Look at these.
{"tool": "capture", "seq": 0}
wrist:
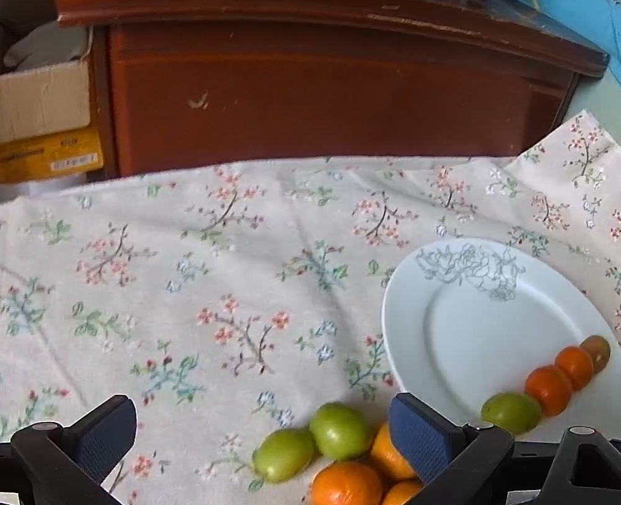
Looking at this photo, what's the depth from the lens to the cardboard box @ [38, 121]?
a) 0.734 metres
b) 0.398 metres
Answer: b
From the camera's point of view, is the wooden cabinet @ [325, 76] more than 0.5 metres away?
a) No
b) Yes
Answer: a
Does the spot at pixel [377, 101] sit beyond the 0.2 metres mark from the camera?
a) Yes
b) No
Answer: a
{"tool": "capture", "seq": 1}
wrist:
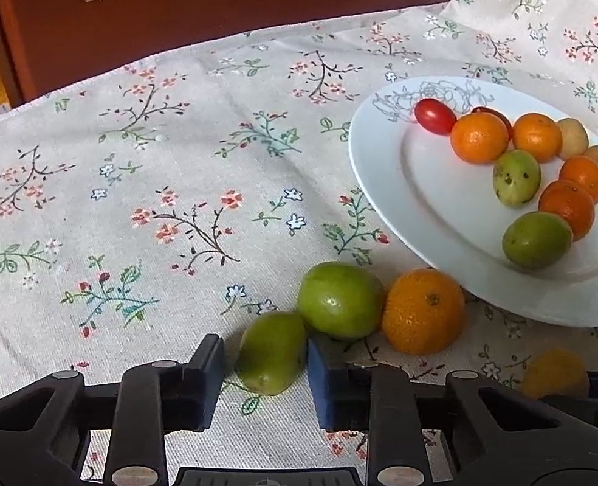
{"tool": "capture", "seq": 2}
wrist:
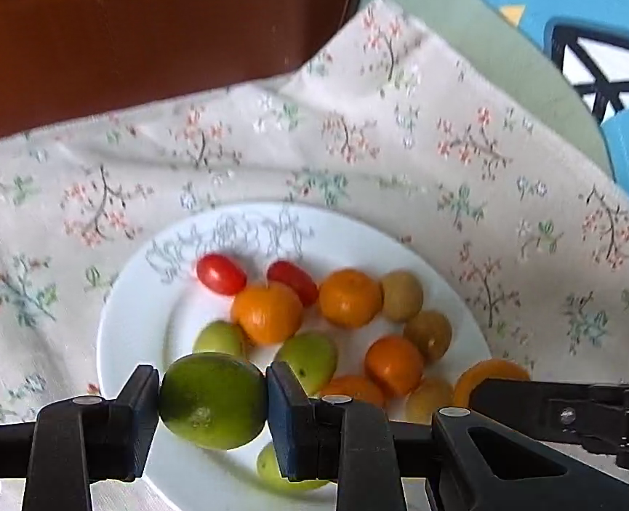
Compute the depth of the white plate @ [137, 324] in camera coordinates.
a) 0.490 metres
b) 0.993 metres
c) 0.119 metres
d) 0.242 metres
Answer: d
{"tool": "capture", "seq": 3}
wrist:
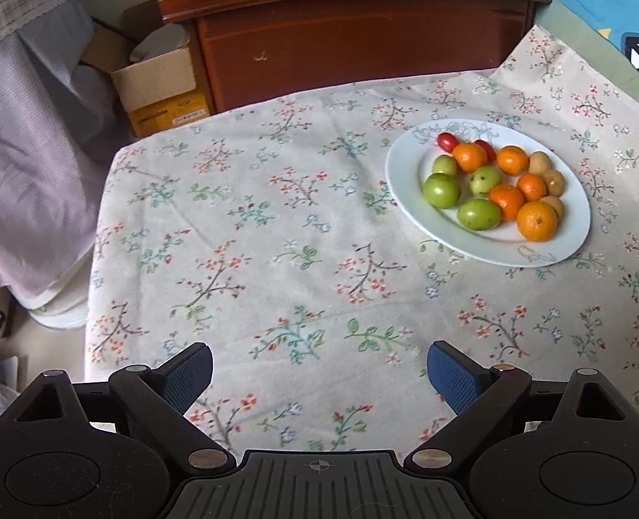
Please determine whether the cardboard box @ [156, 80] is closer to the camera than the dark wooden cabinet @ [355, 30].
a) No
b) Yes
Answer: a
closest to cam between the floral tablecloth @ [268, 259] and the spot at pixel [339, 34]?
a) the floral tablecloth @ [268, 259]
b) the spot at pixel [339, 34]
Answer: a
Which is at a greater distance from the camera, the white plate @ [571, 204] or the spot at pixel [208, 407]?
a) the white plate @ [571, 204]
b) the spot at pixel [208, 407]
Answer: a
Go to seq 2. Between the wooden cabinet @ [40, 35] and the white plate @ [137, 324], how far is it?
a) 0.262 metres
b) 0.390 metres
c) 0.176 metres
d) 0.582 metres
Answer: c
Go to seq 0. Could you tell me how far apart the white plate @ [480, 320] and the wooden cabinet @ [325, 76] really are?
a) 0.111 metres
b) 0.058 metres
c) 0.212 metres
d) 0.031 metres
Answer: c
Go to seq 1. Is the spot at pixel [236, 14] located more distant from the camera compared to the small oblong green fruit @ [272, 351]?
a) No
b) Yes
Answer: b
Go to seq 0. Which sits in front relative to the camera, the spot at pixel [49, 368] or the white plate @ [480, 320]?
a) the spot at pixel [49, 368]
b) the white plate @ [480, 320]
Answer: a
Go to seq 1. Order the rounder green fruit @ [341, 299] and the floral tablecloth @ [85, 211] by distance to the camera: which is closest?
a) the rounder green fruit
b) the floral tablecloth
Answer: a
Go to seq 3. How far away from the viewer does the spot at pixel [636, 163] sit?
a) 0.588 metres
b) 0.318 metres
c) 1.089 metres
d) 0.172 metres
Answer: b
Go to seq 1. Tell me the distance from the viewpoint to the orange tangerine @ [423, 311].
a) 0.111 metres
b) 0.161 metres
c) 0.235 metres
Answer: b
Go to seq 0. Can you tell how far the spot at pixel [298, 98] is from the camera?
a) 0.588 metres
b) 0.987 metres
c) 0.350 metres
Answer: c
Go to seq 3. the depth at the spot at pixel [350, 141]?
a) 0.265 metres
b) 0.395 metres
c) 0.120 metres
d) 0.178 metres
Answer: b
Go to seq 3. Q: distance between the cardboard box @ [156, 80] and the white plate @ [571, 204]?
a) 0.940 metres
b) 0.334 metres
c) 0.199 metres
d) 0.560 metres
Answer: d
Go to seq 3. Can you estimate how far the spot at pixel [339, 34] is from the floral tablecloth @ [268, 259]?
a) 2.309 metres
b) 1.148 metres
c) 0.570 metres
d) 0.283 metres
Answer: d
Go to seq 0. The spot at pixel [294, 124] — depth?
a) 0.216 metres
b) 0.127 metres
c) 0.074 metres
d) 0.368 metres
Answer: d
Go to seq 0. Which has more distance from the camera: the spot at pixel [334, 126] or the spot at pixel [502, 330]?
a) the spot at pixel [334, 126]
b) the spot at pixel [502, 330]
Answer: a
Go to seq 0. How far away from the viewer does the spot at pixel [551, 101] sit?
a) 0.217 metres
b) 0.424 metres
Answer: b
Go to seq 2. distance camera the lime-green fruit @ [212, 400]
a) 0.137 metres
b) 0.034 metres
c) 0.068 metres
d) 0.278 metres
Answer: a
